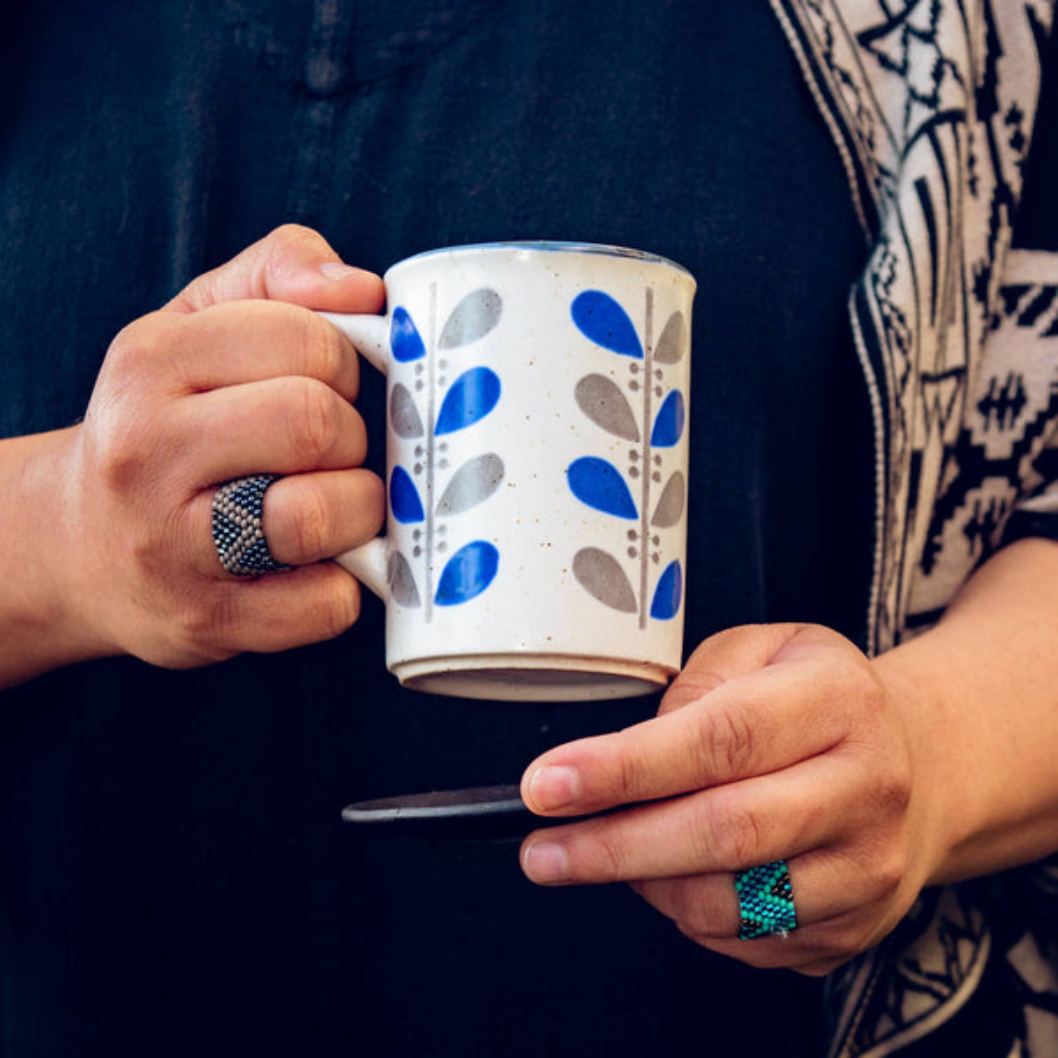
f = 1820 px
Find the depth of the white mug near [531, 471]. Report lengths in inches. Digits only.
17.4
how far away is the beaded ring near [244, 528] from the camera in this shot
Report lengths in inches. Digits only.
17.5
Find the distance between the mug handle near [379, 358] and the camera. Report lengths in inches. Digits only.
18.6
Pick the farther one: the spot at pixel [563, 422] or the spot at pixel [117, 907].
spot at pixel [117, 907]
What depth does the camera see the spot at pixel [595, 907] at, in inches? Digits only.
21.7
